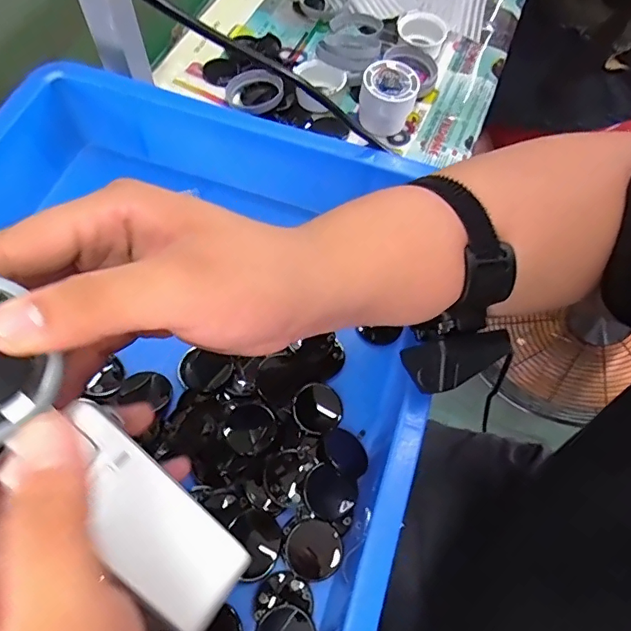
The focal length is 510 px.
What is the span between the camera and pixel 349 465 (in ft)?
1.177

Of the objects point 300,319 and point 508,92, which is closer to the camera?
point 300,319

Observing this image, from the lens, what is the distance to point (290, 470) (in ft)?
1.271

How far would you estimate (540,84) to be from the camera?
847 mm

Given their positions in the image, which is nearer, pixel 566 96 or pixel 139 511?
pixel 139 511

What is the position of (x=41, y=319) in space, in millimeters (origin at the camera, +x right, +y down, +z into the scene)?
(-89, 1, 166)

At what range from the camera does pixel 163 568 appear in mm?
203

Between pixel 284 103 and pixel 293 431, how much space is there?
1.145 ft

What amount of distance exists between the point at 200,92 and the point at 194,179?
116 millimetres

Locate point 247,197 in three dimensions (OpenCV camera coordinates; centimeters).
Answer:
(-6.4, -11.1, 47.7)

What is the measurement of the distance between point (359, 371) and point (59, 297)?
0.863 ft

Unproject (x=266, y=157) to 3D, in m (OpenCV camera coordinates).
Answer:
(-0.042, -0.134, 0.435)

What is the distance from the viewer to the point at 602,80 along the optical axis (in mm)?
838

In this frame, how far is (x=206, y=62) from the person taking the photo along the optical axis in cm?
56.5

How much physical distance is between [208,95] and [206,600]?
47.6 centimetres

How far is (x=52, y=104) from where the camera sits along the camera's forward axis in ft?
1.416

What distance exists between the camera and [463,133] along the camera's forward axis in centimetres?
52.5

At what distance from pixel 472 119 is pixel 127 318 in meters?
0.472

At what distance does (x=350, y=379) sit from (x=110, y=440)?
0.223 metres

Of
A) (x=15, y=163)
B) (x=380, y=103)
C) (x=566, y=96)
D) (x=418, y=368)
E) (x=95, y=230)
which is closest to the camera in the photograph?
(x=95, y=230)

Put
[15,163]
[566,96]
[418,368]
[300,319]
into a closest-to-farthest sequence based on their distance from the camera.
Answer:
[300,319] → [418,368] → [15,163] → [566,96]

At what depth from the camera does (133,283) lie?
0.563 ft

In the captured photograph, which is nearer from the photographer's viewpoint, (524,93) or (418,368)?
(418,368)
